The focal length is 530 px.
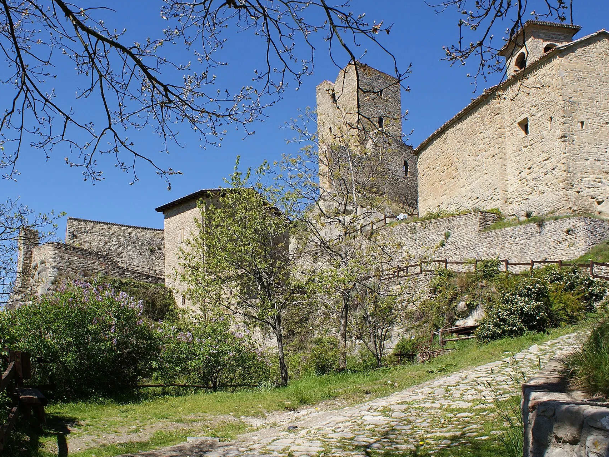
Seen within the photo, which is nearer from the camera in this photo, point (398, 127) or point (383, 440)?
point (383, 440)

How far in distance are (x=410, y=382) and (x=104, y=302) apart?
7.69 m

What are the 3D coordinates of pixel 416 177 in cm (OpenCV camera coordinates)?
(775, -351, 3692)

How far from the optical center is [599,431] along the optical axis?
2778mm

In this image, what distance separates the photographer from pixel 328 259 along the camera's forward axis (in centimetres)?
1677

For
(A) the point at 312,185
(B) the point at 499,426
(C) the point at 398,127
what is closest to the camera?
(B) the point at 499,426

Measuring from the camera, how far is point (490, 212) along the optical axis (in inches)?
855

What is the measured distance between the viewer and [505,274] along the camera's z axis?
15.7 m

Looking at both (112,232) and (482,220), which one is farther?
(112,232)

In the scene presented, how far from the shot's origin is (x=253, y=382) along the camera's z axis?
14559mm

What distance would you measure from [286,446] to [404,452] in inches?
53.7

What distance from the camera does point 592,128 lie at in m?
19.6

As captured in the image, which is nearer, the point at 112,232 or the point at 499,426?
the point at 499,426

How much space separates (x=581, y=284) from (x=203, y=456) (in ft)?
34.4

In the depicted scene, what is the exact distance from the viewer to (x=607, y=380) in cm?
350

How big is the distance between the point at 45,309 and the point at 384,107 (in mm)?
27215

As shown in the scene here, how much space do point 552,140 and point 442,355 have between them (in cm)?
1129

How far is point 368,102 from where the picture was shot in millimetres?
33401

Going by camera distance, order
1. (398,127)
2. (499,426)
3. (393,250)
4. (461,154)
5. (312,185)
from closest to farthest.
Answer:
1. (499,426)
2. (312,185)
3. (393,250)
4. (461,154)
5. (398,127)

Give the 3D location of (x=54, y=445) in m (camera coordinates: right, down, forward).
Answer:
(-3.51, 3.04, 7.38)

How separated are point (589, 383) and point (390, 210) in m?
28.1

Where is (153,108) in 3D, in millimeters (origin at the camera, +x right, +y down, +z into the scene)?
(-1608, -1273, 5590)

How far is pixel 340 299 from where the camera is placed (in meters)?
14.8
